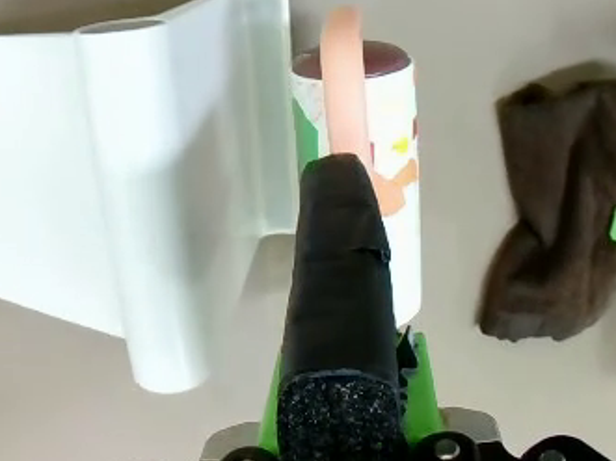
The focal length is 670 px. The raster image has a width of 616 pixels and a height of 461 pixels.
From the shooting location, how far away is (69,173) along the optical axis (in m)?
0.20

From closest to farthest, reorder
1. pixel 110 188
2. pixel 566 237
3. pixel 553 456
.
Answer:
pixel 553 456 → pixel 110 188 → pixel 566 237

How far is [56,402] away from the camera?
0.29 metres

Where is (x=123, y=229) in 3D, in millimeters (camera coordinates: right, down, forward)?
(-50, 0, 179)

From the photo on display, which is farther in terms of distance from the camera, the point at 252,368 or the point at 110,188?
the point at 252,368

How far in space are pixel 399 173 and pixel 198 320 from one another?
0.251 ft

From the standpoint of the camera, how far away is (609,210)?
34.7cm

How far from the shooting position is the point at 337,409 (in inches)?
4.21

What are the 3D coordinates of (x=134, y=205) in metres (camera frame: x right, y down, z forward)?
(-0.046, -0.007, 0.176)

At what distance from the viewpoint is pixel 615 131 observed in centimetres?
32.5

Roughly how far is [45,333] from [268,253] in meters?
0.11

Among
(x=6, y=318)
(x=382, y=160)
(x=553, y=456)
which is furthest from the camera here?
(x=6, y=318)

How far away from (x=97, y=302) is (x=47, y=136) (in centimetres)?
5.8

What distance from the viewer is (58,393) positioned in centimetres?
28.6

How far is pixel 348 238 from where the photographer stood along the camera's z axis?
0.467ft

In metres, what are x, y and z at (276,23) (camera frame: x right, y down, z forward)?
(-0.013, -0.085, 0.266)

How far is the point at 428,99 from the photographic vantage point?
0.32 metres

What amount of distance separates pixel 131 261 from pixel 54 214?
45 millimetres

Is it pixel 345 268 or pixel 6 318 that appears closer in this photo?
pixel 345 268

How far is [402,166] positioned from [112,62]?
9.5 cm

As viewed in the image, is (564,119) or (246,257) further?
(564,119)

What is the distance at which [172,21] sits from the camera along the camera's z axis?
0.16 metres

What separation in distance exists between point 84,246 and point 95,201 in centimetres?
1.9
